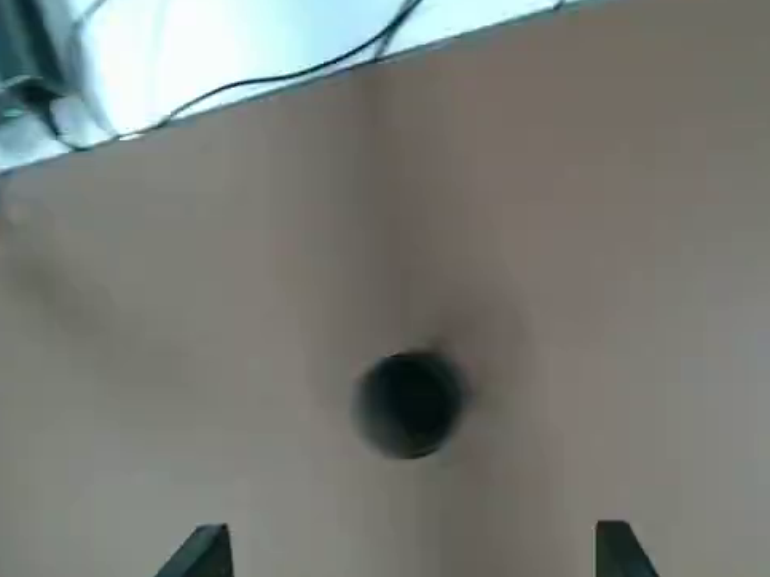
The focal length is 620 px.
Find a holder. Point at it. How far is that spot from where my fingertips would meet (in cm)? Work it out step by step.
Where the fingertips would meet: pixel (419, 525), depth: about 15.6 cm
Holder: pixel (408, 402), depth: about 60.4 cm
Ahead = object depth - fingertip depth = 60.4 - 15.6 = 44.8 cm
Right of the fingertips: about -3.5 cm
Down from the fingertips: about 3.7 cm
Distance = sqrt(ahead^2 + right^2 + down^2) = sqrt(44.8^2 + (-3.5)^2 + 3.7^2) = 45.1 cm
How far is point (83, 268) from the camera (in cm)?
66.8
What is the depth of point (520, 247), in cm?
61.3
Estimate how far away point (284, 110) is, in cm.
64.7
